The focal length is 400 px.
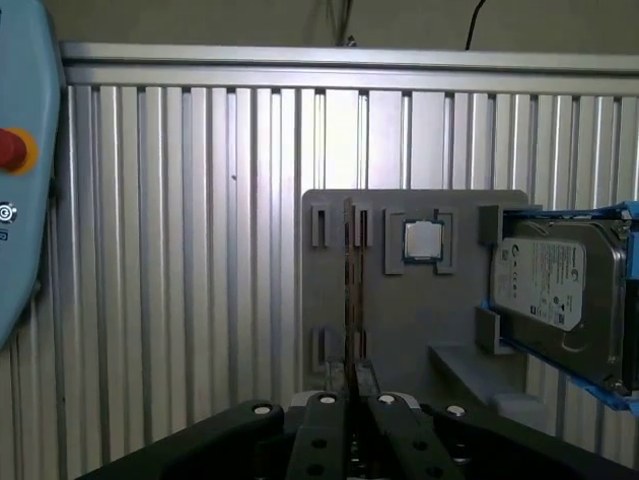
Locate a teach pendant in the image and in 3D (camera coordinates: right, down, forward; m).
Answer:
[13,181], at (-0.243, -0.047, 0.315)

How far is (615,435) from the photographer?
385 mm

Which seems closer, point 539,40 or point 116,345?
point 116,345

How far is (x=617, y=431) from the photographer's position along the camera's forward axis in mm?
385

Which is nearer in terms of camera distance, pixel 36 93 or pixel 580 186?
pixel 36 93

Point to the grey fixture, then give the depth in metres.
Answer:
[459,301], 0.365 metres

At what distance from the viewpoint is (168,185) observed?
360 mm

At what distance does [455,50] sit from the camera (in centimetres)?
38.6

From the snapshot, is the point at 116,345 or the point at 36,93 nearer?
the point at 36,93

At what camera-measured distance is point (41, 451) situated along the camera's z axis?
0.367 meters

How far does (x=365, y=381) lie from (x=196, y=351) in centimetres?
27.4

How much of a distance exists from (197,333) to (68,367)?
4.87 inches

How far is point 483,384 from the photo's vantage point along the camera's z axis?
0.274 meters

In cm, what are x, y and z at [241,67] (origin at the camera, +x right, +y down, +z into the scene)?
(-7.0, -15.5, 36.1)

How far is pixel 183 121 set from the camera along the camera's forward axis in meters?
0.360

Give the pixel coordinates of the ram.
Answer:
(349, 356)

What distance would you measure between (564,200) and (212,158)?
0.326m

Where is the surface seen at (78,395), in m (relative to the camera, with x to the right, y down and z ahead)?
(-0.223, 0.144, 0.365)

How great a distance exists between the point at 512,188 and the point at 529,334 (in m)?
0.138

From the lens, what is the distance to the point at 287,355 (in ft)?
1.211
